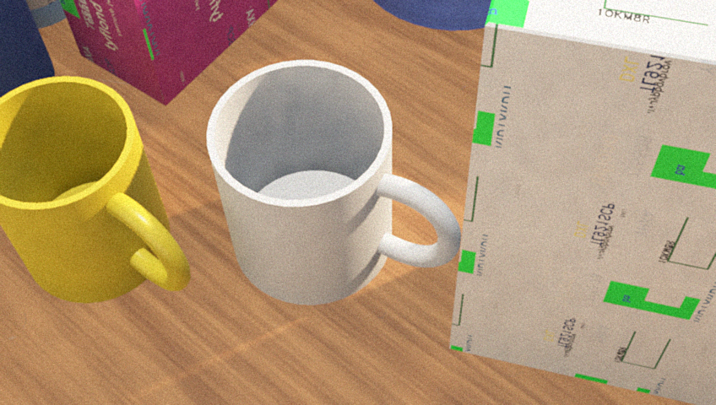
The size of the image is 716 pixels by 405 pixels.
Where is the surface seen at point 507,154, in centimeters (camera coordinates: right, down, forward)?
(4.8, -1.5, 31.2)

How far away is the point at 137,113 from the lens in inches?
20.47

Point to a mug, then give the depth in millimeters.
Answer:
(89,225), 408 millimeters

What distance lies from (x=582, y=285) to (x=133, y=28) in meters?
0.25

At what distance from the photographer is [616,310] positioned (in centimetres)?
37.3

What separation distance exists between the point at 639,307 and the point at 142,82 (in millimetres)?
286

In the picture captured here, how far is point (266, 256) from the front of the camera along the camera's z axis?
0.42m

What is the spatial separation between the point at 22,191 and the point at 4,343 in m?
0.07

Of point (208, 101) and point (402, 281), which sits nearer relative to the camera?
point (402, 281)

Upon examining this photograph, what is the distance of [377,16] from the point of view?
1.819 feet

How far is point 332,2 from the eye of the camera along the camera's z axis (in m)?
0.56

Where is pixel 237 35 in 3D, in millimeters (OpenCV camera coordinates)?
(-67, -94, 545)

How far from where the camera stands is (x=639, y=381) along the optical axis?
416 mm

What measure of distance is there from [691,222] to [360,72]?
9.96 inches

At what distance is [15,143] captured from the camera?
442mm

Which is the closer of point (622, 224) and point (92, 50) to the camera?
point (622, 224)

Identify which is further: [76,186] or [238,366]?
[76,186]

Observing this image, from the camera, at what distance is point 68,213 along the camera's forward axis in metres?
0.40
